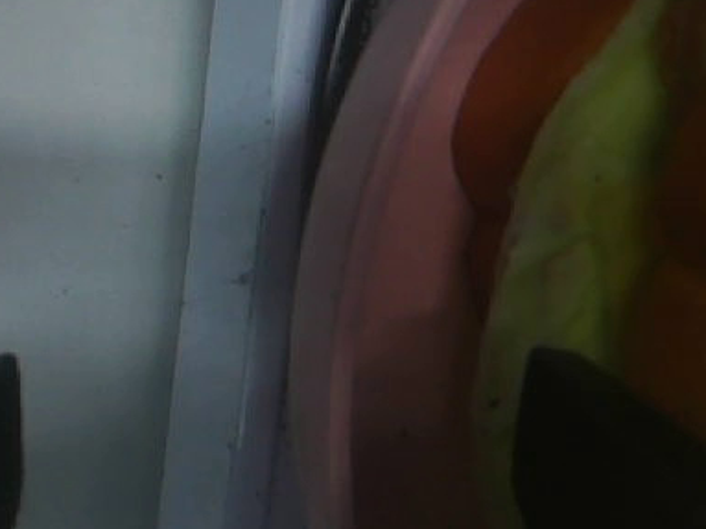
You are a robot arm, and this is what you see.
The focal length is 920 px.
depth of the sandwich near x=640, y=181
148 millimeters
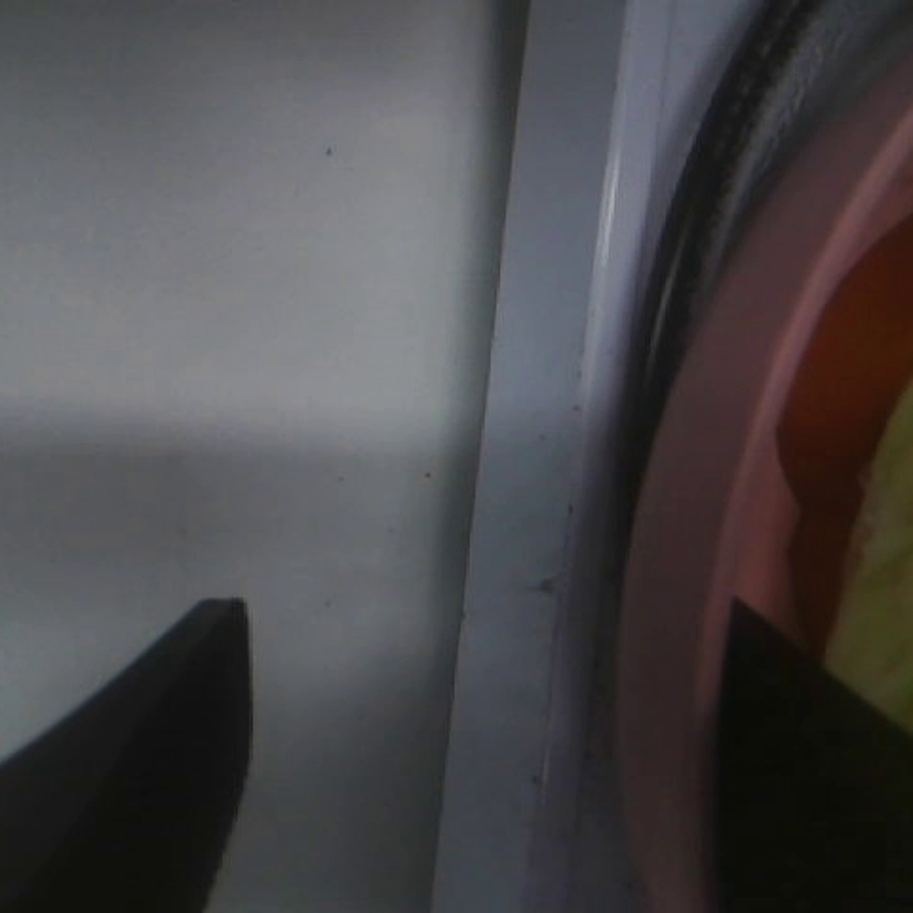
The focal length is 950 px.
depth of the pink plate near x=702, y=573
114 millimeters
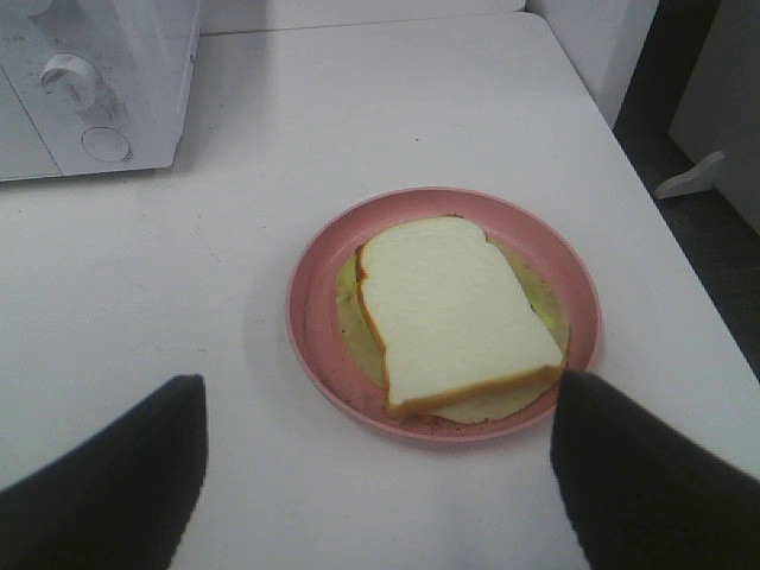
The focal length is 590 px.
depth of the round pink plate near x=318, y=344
404 millimeters
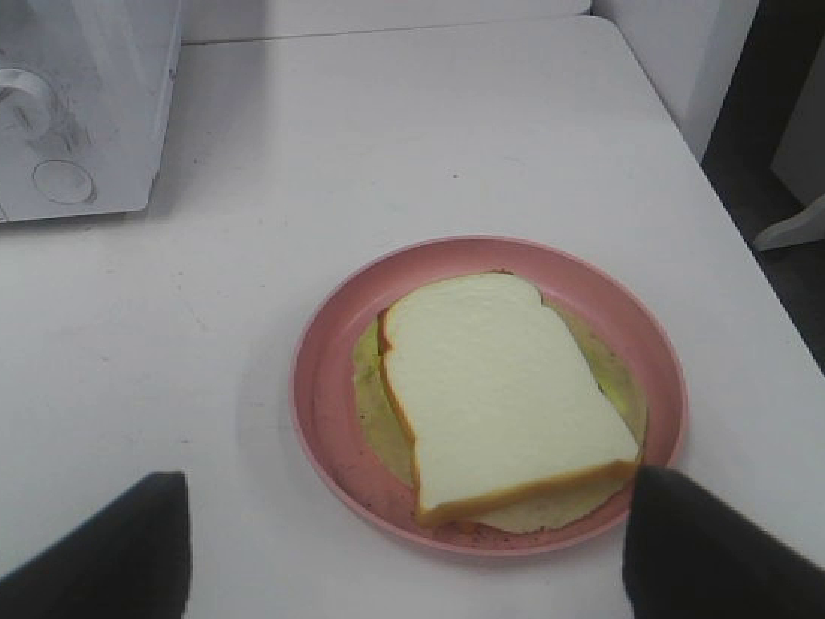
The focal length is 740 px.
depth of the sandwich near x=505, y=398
370 millimeters
